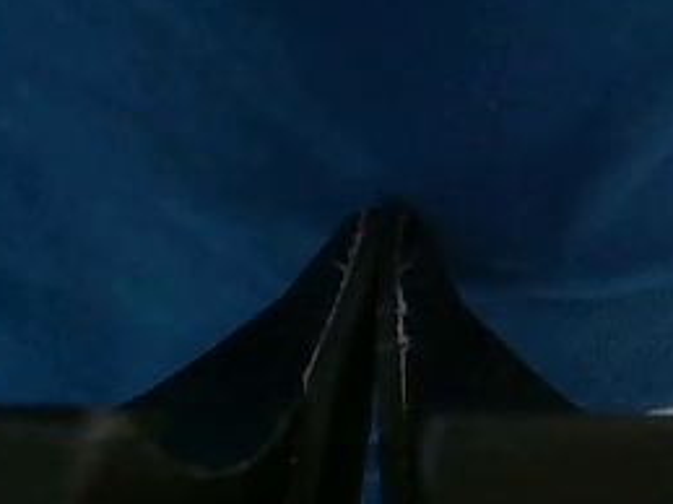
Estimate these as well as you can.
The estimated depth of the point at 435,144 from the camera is 0.15 m.
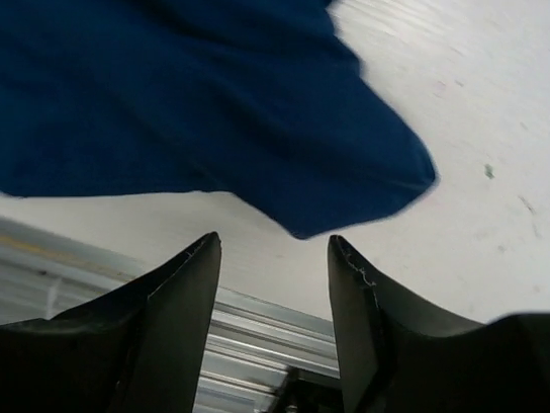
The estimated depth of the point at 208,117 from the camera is 0.24 m.
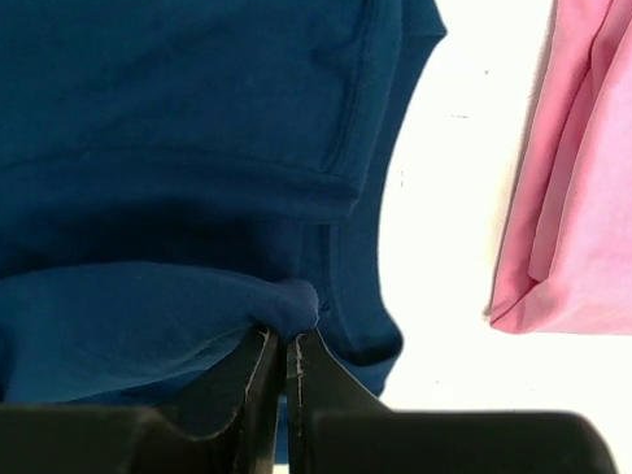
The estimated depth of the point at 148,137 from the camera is 0.21 m.
